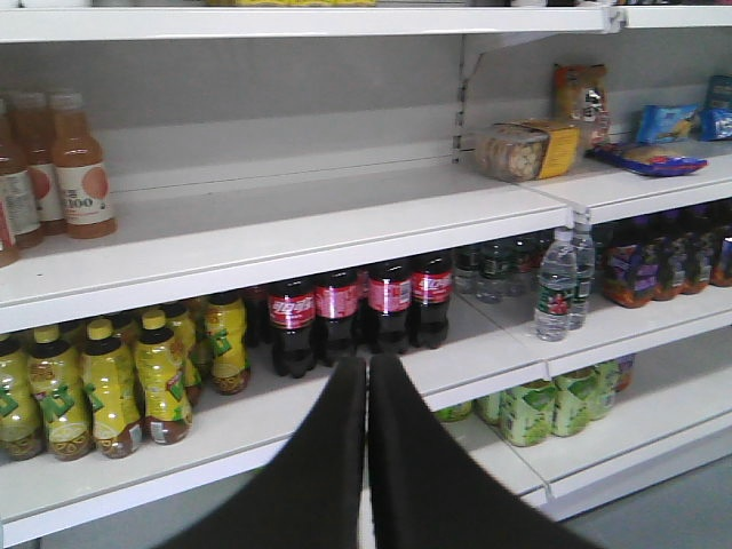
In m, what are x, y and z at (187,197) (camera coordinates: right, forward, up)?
(-0.301, 0.971, 0.102)

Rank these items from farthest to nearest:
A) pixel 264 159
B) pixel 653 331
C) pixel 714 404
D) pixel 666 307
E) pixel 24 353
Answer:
pixel 714 404 → pixel 666 307 → pixel 653 331 → pixel 264 159 → pixel 24 353

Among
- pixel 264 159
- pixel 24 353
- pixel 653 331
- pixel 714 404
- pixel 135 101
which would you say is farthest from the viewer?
pixel 714 404

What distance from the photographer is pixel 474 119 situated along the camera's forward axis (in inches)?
46.44

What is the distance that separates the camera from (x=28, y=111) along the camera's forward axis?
29.90 inches

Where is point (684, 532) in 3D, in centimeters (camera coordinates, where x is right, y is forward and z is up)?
(67.8, 120.2, -58.3)

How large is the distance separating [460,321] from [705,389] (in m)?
0.68

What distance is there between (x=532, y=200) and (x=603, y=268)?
1.307ft

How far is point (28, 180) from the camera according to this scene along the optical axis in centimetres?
76.0

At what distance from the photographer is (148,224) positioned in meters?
0.85

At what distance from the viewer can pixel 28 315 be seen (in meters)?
0.63

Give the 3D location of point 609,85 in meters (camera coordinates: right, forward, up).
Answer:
(0.564, 1.311, 0.395)

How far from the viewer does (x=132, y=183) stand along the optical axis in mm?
953

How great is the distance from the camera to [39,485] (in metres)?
0.77

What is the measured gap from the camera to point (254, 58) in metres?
0.96

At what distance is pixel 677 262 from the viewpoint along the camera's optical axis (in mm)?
1212

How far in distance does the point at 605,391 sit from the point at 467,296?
35.3cm

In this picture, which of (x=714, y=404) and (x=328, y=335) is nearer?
(x=328, y=335)

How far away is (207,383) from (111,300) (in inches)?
13.14

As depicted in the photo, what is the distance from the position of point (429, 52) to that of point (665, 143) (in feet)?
2.12

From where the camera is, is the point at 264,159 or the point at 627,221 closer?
the point at 264,159

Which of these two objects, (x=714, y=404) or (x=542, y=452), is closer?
(x=542, y=452)

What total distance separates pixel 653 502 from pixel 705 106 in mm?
980
